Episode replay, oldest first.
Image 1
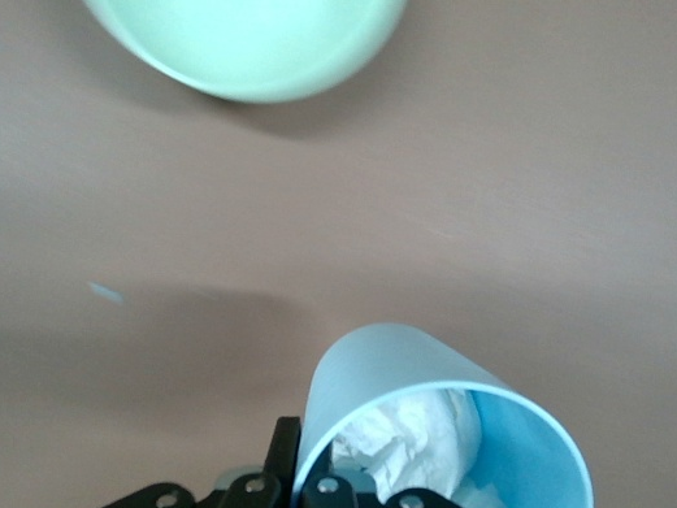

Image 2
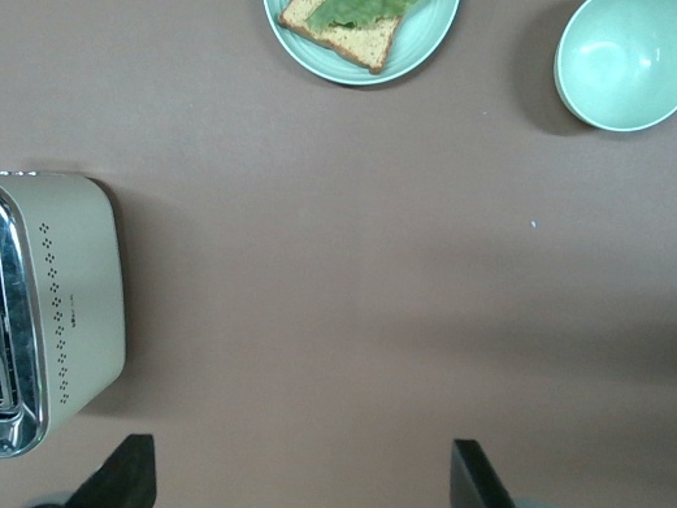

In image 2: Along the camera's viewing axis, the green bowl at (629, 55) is 525 mm out.
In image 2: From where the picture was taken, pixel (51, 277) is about 441 mm away.
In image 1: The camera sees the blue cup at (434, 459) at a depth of 183 mm.
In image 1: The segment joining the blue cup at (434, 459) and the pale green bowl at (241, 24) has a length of 216 mm.
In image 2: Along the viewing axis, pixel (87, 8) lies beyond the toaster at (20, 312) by 132 mm.
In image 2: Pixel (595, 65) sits 528 mm from the camera.
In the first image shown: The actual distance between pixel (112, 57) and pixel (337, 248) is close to 147 mm.
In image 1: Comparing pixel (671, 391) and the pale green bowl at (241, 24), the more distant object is pixel (671, 391).
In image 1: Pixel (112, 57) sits 249 mm from the camera.
